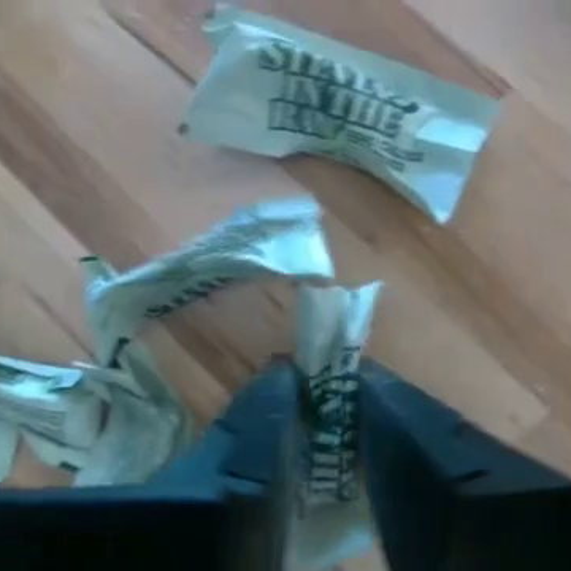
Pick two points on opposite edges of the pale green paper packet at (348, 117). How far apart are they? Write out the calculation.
Actual size ≈ 5.4 cm
Edges: (208, 70), (472, 160)
Size in the image = √((472 − 208)² + (160 − 70)²) = 279 px
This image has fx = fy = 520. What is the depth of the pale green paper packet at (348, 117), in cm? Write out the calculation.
Distance from the camera = focal length × actual size / size in the image = 520 × 5.4 / 279 = 10.1 cm
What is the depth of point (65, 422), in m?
0.107
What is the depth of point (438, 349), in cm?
10.2
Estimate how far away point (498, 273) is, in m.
0.100
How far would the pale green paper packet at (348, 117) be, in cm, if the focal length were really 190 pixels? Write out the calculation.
Distance from the camera = focal length × actual size / size in the image = 190 × 5.4 / 279 = 3.7 cm
